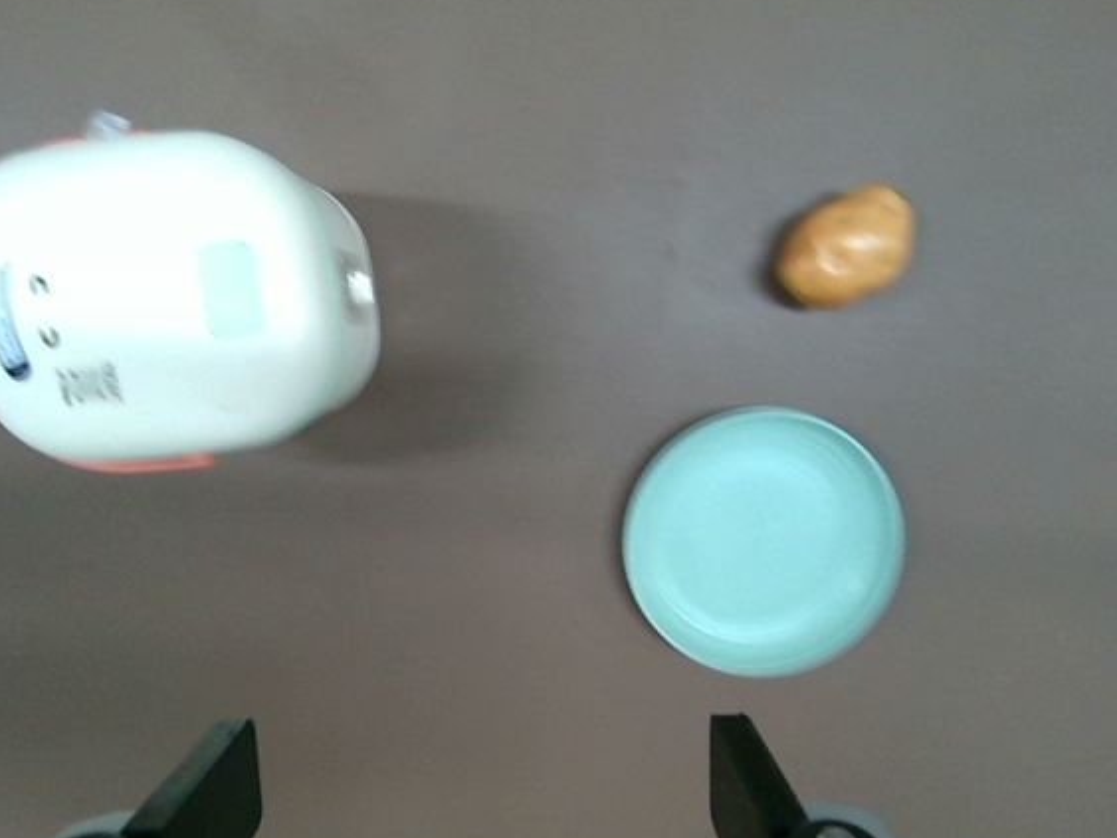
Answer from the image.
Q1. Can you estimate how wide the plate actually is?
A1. 204 millimetres.

